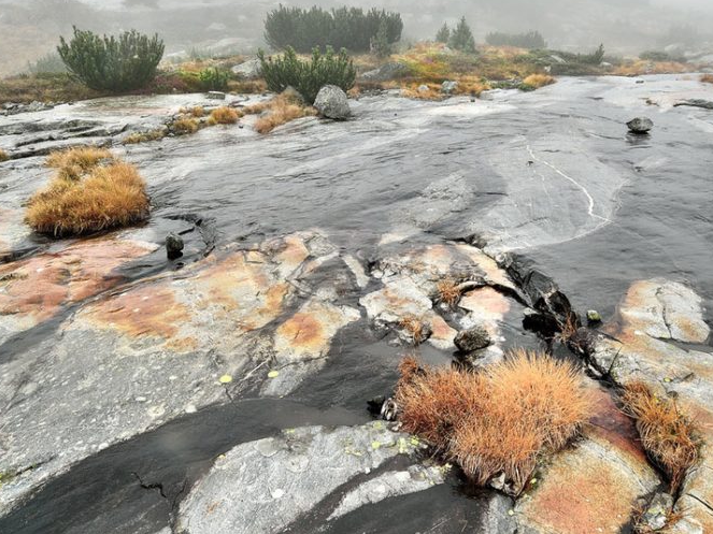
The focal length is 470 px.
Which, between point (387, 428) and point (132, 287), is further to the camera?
point (132, 287)

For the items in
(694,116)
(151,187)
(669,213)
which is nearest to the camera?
(669,213)

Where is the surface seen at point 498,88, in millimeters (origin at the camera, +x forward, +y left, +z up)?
(23211, -6841, 8723)

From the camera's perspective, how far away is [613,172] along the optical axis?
998 centimetres

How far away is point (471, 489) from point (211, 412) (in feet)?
7.16

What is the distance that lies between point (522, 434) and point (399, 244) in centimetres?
393

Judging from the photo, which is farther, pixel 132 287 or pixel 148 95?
pixel 148 95

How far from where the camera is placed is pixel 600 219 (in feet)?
25.7

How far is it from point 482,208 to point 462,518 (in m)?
5.85

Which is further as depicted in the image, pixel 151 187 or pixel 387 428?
pixel 151 187

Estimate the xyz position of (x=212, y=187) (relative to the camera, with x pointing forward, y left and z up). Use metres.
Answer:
(9.85, 3.13, 1.71)

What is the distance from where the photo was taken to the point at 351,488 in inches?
132

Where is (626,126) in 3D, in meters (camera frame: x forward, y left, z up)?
(14.10, -7.81, 4.11)

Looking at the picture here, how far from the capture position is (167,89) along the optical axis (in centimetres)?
2076

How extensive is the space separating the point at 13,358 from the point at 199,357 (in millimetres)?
1899

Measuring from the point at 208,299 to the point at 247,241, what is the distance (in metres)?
1.87

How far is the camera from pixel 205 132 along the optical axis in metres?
14.6

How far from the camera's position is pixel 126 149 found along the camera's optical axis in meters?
12.6

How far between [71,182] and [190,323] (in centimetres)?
557

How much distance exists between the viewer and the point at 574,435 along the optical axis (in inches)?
146

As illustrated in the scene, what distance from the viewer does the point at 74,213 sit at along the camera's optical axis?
7577mm

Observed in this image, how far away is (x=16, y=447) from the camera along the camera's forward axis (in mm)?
3526

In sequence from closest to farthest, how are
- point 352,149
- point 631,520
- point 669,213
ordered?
point 631,520, point 669,213, point 352,149
